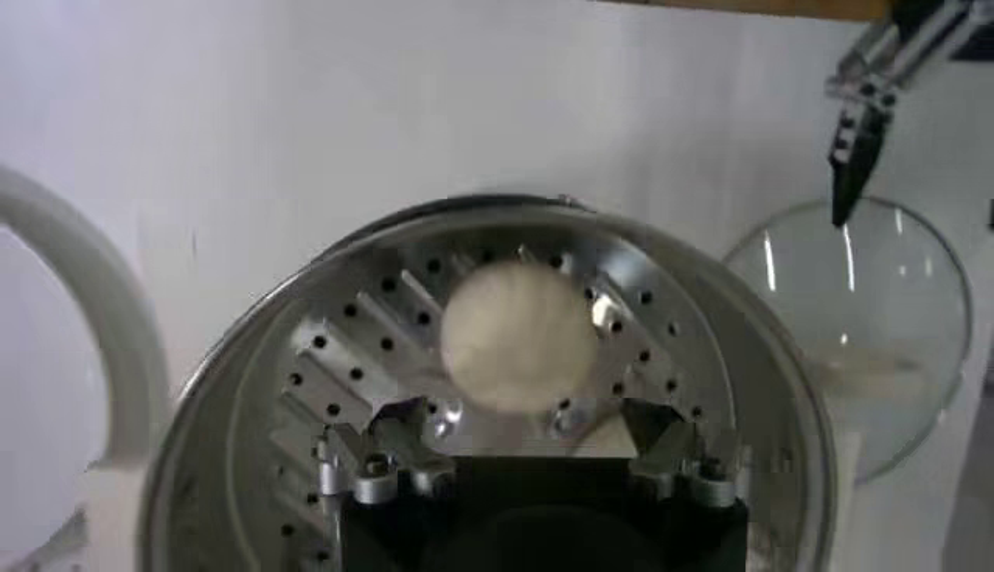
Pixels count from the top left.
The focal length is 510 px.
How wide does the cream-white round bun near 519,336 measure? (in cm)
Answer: 7.3 cm.
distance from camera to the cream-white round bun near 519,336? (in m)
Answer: 0.225 m.
